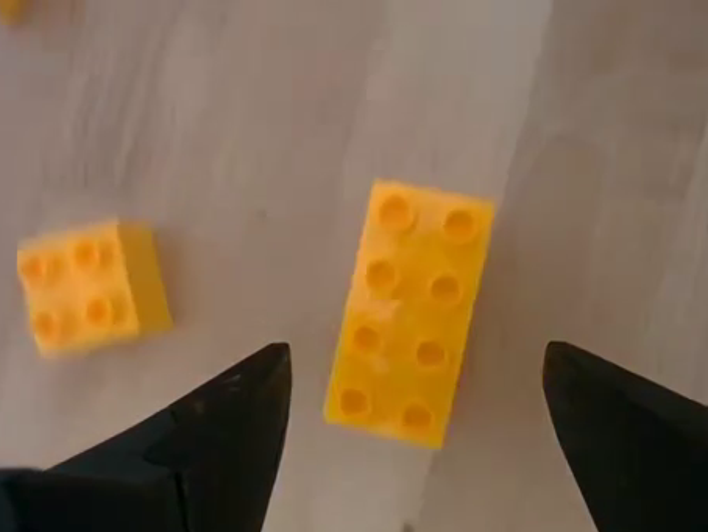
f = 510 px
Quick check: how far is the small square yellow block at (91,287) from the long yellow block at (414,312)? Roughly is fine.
10 centimeters
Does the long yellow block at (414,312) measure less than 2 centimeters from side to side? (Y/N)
N
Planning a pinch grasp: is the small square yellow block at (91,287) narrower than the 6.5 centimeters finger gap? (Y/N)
Y
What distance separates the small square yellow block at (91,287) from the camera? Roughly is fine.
15 centimeters
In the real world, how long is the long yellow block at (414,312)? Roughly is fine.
7 centimeters
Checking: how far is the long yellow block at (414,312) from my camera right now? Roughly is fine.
14 centimeters
